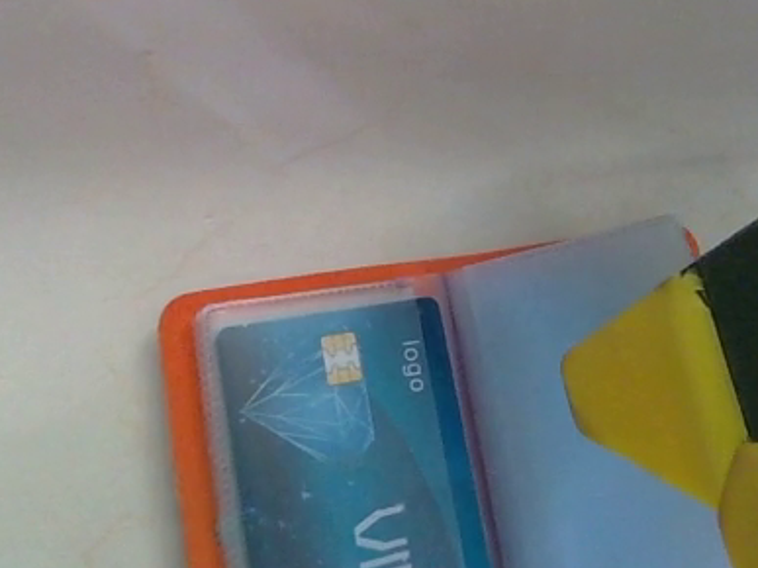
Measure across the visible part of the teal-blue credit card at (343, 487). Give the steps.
Physical size ≈ 6.0 cm
Endpoints: (218, 507), (474, 468)
Size in the image = √((474 - 218)² + (507 - 468)²) = 259 px
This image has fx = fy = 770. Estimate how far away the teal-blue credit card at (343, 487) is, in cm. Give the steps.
Distance from the camera = focal length × physical size / size in the image = 770 × 6.0 / 259 = 17.8 cm
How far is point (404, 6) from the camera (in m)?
0.215
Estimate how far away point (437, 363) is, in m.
0.184
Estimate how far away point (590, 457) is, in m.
0.176
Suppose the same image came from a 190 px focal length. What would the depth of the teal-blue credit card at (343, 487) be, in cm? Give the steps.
Distance from the camera = focal length × physical size / size in the image = 190 × 6.0 / 259 = 4.4 cm
